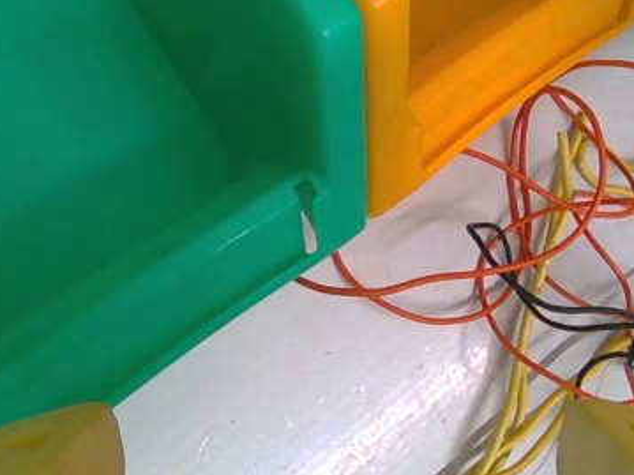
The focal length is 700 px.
1. Taking depth into account, what's the distance between the surface at (136,138) and the surface at (606,67)?
~16.8 centimeters.
2. Now determine: the surface at (571,301) or the surface at (405,64), which is farther from the camera?
The surface at (571,301).
3. Tell me if the surface at (276,99) is farther away than the surface at (444,269). (yes/no)
No.
